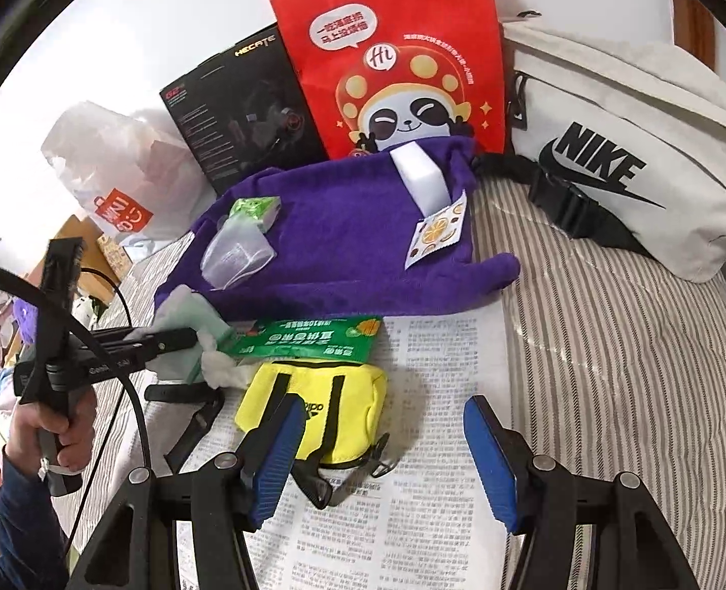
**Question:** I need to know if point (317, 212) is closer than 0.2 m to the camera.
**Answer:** no

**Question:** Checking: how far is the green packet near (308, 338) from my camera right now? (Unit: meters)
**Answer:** 0.241

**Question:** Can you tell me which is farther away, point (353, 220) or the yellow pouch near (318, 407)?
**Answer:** point (353, 220)

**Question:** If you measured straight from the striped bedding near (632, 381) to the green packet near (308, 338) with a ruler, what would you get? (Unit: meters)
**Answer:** 0.251

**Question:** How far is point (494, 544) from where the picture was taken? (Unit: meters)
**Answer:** 0.123

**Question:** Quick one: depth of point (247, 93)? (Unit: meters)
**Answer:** 0.320

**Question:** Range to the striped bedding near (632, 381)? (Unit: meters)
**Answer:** 0.153

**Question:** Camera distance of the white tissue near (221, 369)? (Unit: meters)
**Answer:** 0.230

